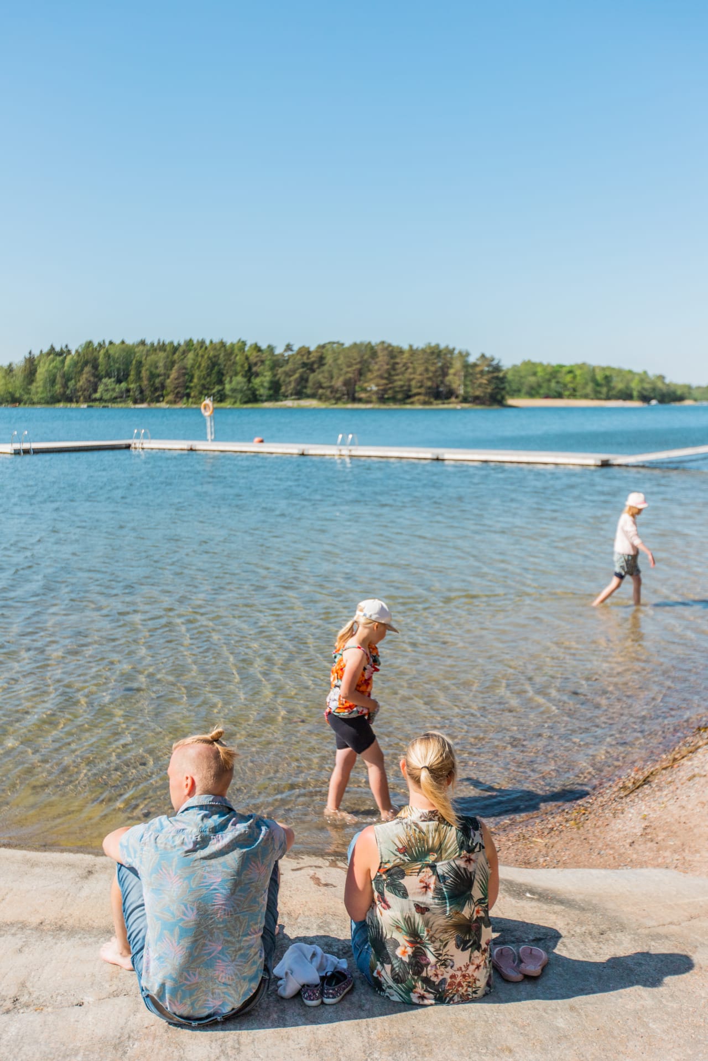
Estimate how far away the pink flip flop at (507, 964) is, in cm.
330.5
